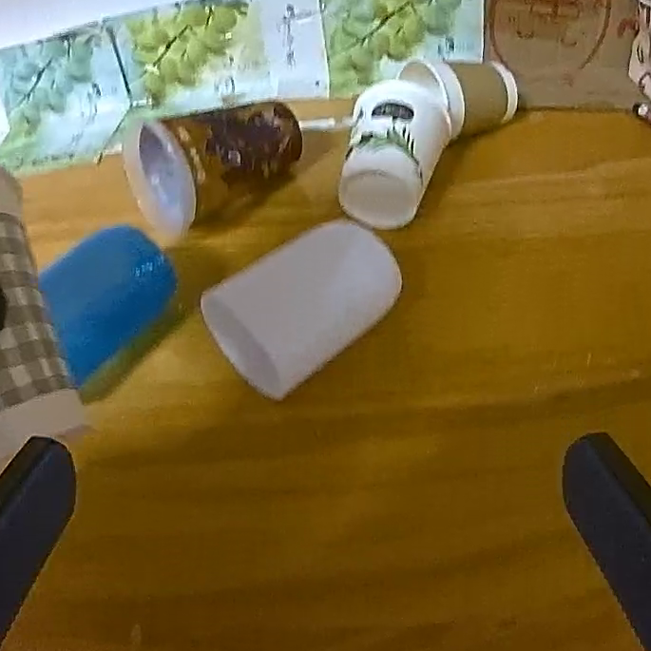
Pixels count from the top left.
For someone behind the camera facing the same way, is the brown cup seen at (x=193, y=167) on their left-hand side?
yes
If the photo were rotated 360 degrees, which side would the brown cup end up on, right or left?
left
